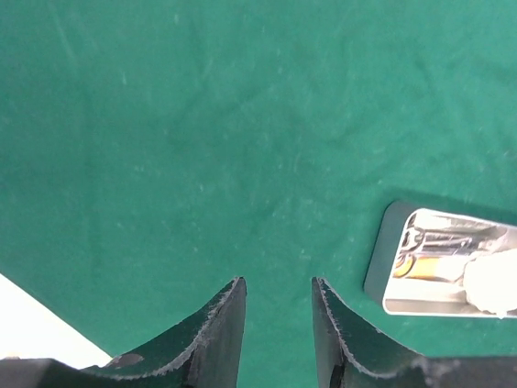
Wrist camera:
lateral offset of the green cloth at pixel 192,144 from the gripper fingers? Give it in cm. My estimate is 5.6 cm left.
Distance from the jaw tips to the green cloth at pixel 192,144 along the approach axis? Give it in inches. I'd say 4.0 in.
